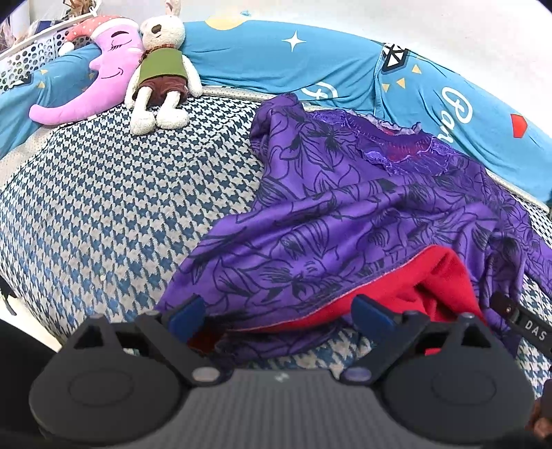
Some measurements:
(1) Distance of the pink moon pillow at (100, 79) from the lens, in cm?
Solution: That's 38.3 cm.
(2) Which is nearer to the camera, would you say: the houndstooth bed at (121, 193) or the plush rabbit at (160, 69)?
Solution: The closer one is the houndstooth bed.
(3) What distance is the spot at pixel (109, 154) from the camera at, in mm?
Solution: That's 343 mm.
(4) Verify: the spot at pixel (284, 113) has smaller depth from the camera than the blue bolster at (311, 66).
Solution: yes
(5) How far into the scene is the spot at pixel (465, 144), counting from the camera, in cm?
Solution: Close to 41.7 cm.
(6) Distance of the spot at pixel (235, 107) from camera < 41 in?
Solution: yes
